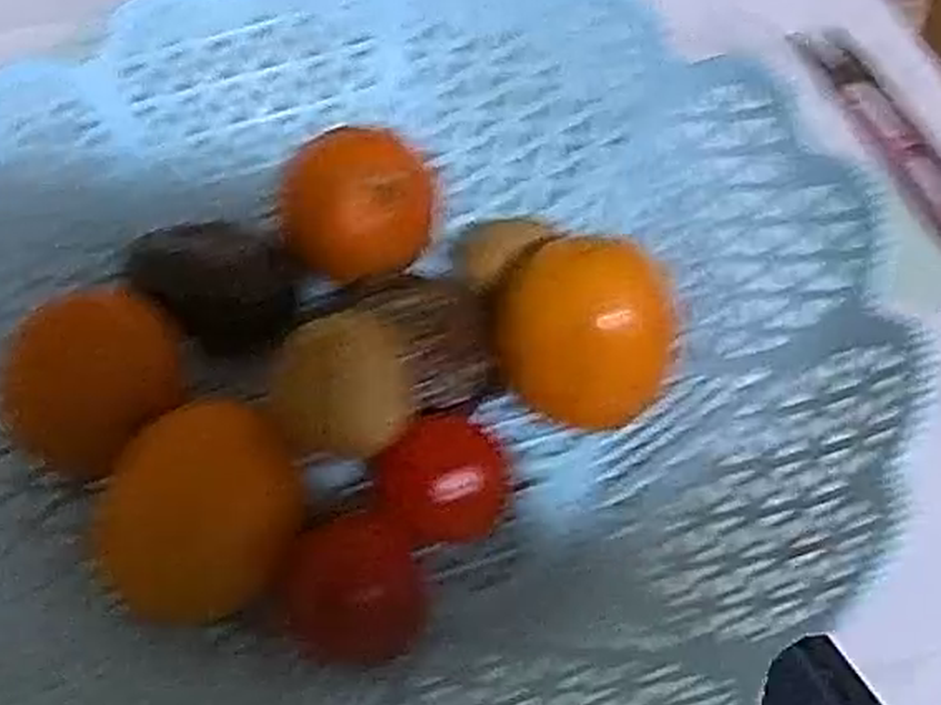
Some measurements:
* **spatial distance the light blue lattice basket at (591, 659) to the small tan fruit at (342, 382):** 68 mm
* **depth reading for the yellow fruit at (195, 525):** 181 mm
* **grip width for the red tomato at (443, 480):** 26 mm
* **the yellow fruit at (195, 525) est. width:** 36 mm
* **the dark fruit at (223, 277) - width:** 36 mm
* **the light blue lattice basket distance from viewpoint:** 172 mm
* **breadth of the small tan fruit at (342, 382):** 26 mm
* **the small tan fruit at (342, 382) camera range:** 189 mm
